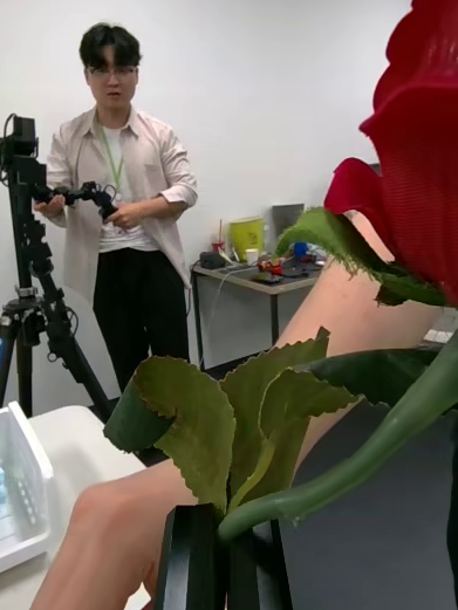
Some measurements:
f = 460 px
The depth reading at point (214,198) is 2.6m.
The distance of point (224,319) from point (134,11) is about 1.7m.
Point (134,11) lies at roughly 2.1m from the camera.
